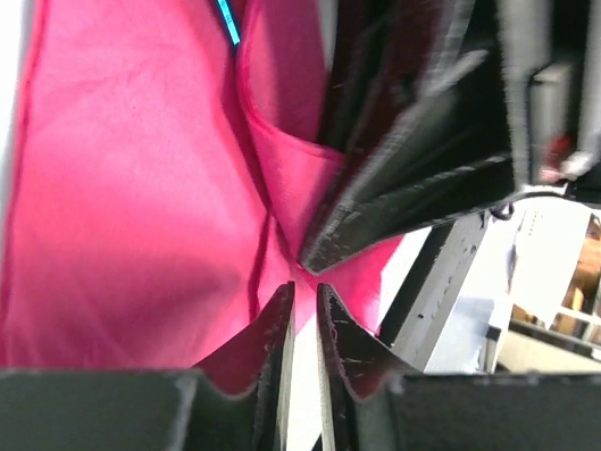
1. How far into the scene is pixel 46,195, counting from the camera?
9.3 centimeters
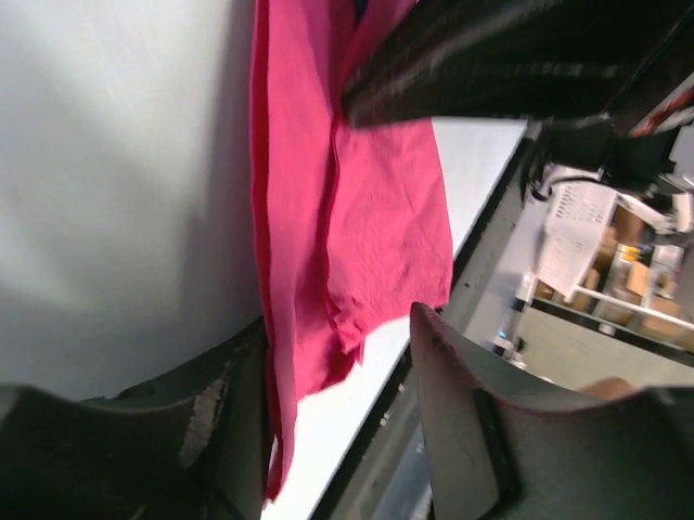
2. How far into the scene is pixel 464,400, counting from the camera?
7.7 centimeters
